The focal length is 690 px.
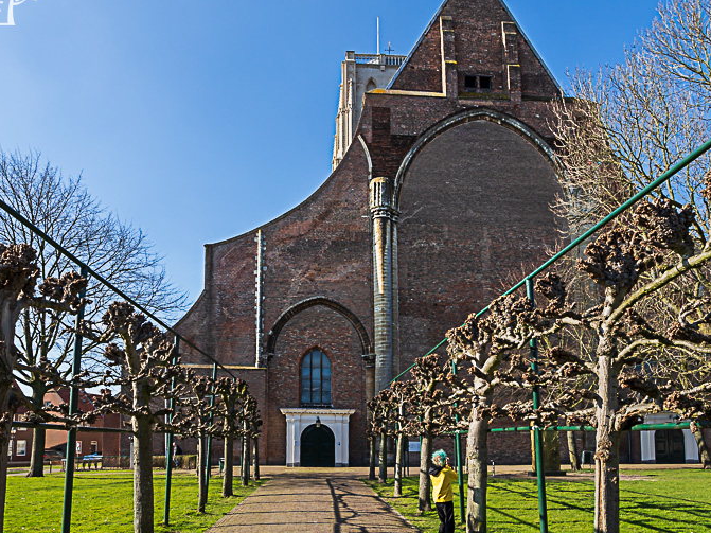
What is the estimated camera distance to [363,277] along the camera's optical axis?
113ft

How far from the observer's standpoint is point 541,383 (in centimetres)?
757

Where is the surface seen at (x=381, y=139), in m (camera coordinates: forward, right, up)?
(35.19, 1.34, 6.47)

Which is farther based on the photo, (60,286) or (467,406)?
(467,406)

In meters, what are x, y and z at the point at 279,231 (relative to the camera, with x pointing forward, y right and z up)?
(34.94, -3.89, 1.78)

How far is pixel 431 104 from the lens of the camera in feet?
119

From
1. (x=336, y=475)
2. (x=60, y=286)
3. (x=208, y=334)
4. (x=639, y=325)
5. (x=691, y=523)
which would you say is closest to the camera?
(x=639, y=325)

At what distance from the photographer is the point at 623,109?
20.8 metres

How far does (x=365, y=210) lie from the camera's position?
3527 centimetres

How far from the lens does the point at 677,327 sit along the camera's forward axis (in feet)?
16.6

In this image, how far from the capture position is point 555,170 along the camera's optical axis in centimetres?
3609

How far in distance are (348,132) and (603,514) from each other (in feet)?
200

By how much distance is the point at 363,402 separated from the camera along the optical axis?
34.3m

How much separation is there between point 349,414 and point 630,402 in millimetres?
27559

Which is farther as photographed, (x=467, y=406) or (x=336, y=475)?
(x=336, y=475)

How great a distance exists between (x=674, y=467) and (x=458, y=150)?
1851 centimetres

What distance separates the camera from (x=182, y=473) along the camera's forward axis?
2864 cm

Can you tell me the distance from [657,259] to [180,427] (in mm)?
9229

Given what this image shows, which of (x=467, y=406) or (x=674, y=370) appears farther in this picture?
(x=674, y=370)

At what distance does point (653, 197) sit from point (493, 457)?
2897 centimetres

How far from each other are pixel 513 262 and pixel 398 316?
6.50 metres

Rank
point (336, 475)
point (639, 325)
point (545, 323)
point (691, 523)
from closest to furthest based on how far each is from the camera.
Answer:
point (639, 325) < point (545, 323) < point (691, 523) < point (336, 475)

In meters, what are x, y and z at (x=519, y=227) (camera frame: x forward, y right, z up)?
(35.37, 8.39, 2.00)
